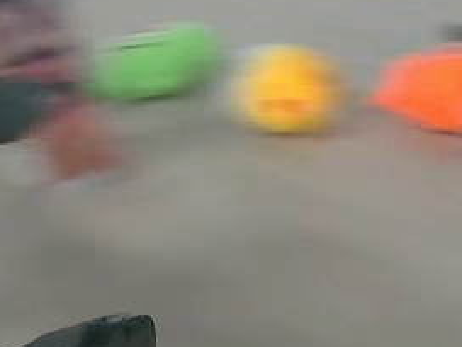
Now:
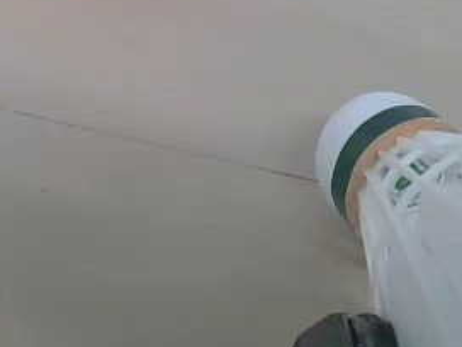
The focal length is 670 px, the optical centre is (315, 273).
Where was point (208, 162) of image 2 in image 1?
out of view
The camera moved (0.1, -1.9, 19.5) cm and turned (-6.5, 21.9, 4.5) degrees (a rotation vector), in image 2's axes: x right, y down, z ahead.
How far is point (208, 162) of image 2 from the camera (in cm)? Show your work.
Same point in image 1: out of view, so can't triangulate
Depth by eye ~ 13.5 cm
